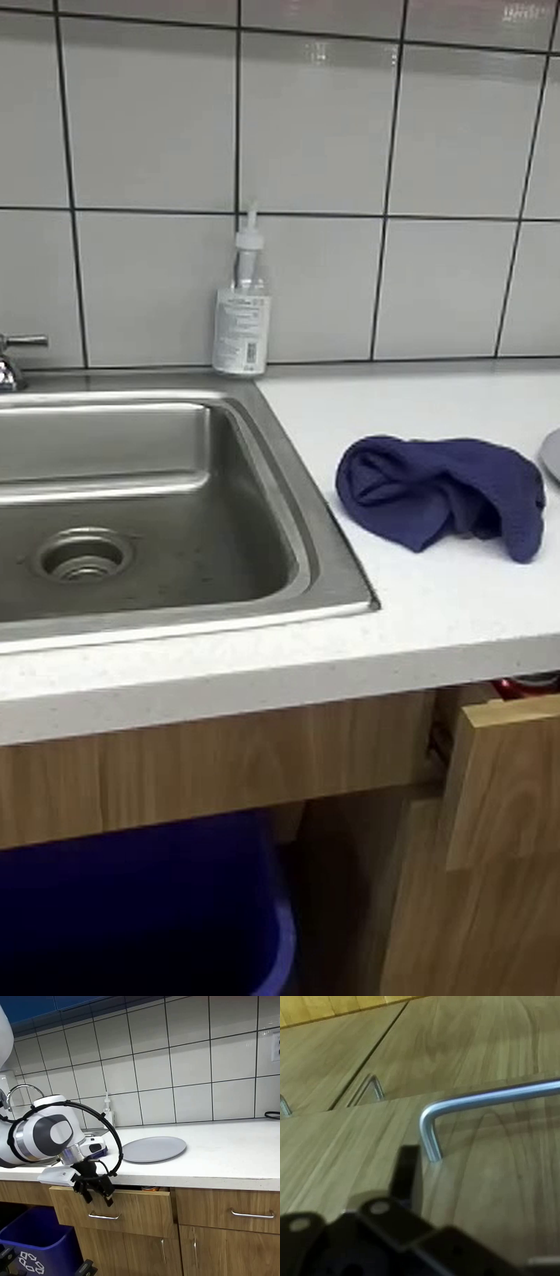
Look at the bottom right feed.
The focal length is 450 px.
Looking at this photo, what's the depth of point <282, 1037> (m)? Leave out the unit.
0.853
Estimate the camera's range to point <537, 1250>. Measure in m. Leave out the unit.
0.154
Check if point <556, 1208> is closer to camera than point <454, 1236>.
no
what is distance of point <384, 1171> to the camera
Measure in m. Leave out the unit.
0.225
